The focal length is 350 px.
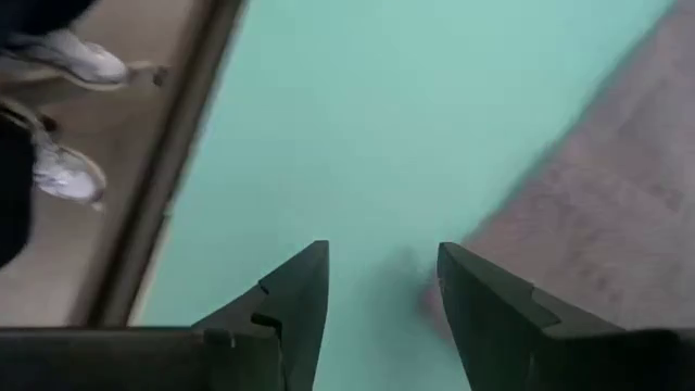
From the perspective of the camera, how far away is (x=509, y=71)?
0.140 m

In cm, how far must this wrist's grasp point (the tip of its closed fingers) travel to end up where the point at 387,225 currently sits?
1.9

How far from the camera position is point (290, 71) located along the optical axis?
0.448 feet

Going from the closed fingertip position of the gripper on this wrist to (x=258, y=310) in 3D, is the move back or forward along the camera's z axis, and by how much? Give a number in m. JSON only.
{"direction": "back", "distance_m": 0.046}

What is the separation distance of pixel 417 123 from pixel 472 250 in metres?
0.052

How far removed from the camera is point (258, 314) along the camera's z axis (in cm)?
6.2

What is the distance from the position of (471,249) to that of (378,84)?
0.072 m

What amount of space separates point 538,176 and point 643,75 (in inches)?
2.41

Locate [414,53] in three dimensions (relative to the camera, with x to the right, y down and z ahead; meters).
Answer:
(0.027, -0.057, 0.140)

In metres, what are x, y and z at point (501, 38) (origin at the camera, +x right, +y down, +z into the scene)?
(0.063, -0.065, 0.143)

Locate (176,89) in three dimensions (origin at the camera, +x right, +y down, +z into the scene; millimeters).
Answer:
(-68, -42, 138)

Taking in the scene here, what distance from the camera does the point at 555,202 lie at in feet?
0.425

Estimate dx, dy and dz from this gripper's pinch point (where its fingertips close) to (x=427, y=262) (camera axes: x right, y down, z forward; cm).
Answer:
(1.8, 0.5, 1.7)

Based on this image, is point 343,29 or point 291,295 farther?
point 343,29

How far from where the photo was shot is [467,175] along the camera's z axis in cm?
13.1

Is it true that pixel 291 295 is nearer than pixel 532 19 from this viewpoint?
Yes

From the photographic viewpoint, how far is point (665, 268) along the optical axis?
0.125 metres

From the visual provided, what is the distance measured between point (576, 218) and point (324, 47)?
116mm

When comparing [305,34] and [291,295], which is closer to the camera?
[291,295]

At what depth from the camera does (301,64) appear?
13.7cm

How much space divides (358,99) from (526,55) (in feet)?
0.235

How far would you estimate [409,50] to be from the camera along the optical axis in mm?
140

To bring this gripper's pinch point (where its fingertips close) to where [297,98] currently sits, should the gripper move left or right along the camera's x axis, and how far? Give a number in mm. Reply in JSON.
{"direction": "left", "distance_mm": 30}

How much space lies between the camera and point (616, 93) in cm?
13.7

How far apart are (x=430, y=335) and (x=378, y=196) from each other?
2.07 inches
